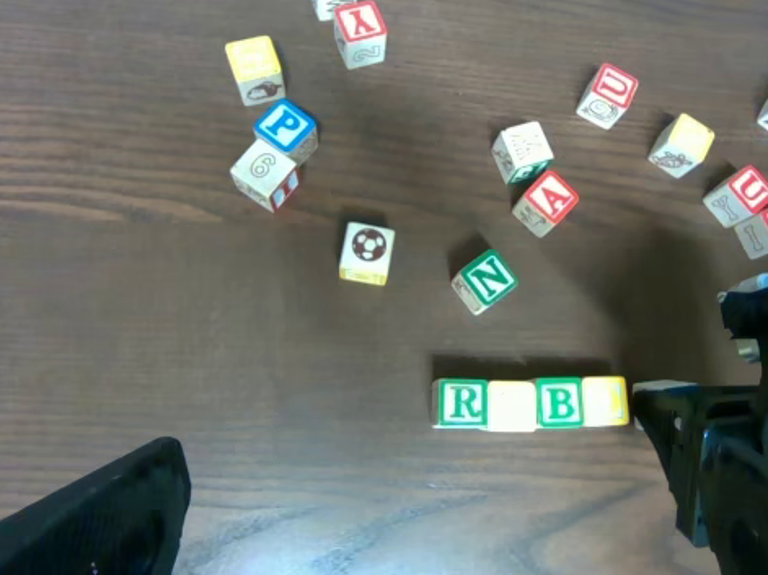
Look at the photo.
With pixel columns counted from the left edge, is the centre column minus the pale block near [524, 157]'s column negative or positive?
Negative.
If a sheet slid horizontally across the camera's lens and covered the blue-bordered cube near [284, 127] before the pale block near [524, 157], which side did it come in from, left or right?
Left.
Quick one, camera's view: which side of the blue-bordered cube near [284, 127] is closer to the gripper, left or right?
Right.
